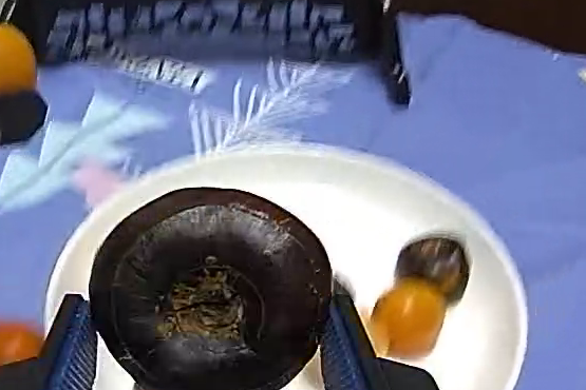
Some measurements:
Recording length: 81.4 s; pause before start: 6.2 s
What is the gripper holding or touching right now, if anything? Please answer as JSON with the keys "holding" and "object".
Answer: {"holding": true, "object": "round, glossy dark brown fruit-like object"}
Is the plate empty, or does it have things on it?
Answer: It has things on it
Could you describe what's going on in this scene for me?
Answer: A gripper with two dark fingers is over a white plate, with a large, round, dark brown fruit-like object between them. Smaller orange and dark round items sit on the plate, which rests on a blue cloth printed with leafy patterns. A dark object stands behind the plate.
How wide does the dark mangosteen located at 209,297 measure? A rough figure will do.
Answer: 4 centimeters.
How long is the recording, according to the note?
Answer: 81.4 s
